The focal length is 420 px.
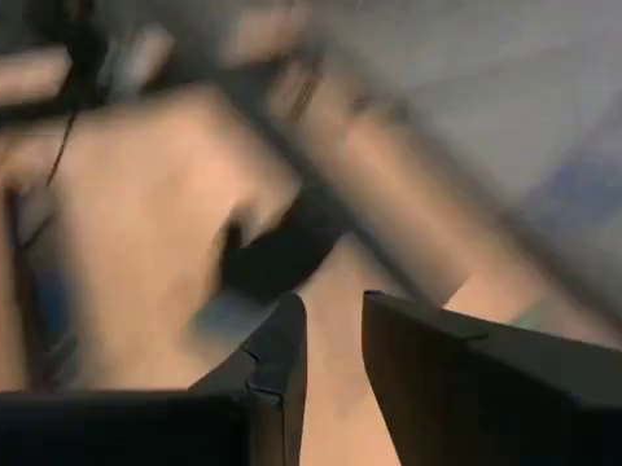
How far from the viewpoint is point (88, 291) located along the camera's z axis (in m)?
0.417

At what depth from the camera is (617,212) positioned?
60.72 inches

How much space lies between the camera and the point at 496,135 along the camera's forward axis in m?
1.711

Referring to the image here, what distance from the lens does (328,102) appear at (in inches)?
27.25

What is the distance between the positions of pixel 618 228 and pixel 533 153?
1.304 ft

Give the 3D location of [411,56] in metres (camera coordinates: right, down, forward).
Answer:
(0.440, -0.780, 1.869)

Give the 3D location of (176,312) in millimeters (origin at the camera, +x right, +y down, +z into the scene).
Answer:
(-134, 79, 412)

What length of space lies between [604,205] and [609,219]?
0.066 m

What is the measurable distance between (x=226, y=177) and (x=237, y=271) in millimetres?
165

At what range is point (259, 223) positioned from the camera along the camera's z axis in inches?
19.77

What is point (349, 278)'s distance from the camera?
1.504 feet

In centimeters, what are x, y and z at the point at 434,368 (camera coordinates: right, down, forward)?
(2.0, 2.2, 7.0)

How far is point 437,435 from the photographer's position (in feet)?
0.231

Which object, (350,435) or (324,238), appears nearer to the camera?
(350,435)

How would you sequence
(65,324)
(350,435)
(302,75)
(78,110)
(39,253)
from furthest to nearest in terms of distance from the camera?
(302,75)
(78,110)
(39,253)
(65,324)
(350,435)

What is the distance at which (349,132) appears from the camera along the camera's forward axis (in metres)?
0.642

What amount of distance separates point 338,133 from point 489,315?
33.7 centimetres

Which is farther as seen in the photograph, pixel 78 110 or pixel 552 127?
pixel 552 127

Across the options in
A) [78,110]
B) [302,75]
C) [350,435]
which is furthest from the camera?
[302,75]

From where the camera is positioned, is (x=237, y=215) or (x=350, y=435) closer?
(x=350, y=435)

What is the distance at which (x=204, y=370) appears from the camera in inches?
14.78

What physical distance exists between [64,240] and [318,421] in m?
0.337

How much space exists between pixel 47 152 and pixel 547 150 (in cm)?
171.0
